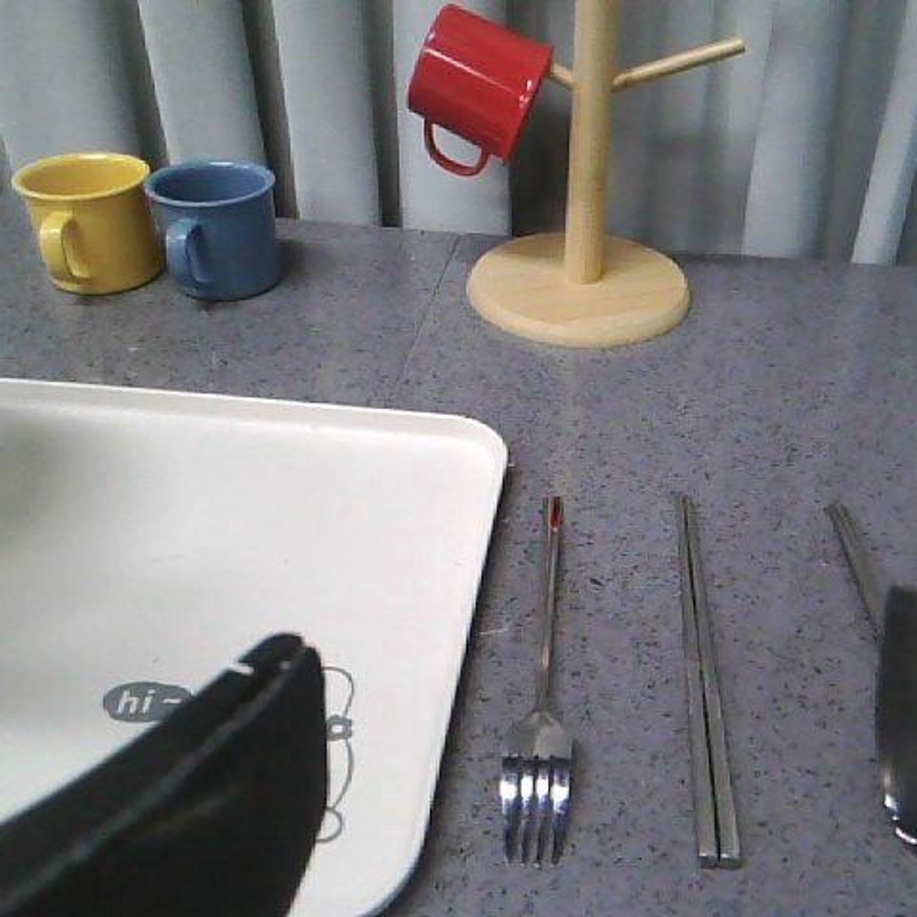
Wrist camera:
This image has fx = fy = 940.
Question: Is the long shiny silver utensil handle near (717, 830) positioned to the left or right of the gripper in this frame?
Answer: For the long shiny silver utensil handle near (717, 830), it's right.

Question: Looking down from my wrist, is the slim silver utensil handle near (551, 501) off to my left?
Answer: Yes

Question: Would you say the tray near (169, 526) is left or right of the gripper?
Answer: left

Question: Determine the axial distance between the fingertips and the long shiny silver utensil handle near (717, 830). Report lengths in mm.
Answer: Roughly 154 millimeters.

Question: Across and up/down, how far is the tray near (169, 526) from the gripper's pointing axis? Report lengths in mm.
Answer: The in-plane displacement from the gripper axis to the tray near (169, 526) amounts to 192 millimeters left and 114 millimeters down.

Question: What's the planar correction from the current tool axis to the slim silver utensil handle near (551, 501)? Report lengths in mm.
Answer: To center the slim silver utensil handle near (551, 501) on the tool axis, the gripper moves 24 millimeters left and 117 millimeters down.

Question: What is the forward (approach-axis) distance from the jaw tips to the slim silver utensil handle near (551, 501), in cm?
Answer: Roughly 31.5 centimeters.

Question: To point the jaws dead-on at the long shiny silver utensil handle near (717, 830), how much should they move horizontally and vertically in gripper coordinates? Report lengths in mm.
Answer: The in-plane displacement from the gripper axis to the long shiny silver utensil handle near (717, 830) amounts to 39 millimeters right and 165 millimeters down.

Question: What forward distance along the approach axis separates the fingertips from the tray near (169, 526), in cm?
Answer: Still 28.1 centimeters.

